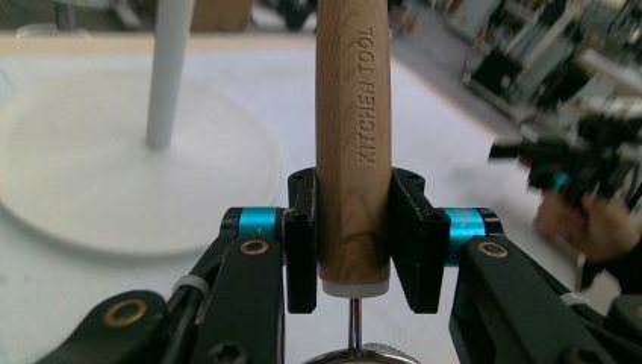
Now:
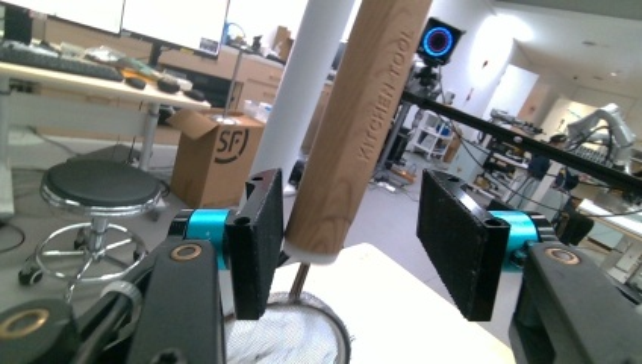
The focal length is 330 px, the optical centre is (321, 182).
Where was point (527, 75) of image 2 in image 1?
out of view
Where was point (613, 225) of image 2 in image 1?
[612, 75]
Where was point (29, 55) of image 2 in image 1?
out of view
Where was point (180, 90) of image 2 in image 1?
out of view
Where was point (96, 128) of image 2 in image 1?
out of view
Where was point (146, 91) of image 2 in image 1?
out of view
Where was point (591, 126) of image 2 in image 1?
out of view
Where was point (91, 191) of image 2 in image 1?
out of view
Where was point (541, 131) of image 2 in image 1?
out of view
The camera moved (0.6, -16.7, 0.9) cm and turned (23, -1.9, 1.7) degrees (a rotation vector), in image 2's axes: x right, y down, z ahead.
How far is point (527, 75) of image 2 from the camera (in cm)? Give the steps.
Match in image 1: out of view, so can't triangulate
Estimated depth ≈ 454.8 cm
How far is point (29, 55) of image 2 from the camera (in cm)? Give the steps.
Match in image 1: out of view, so can't triangulate
Estimated depth ≈ 114.7 cm
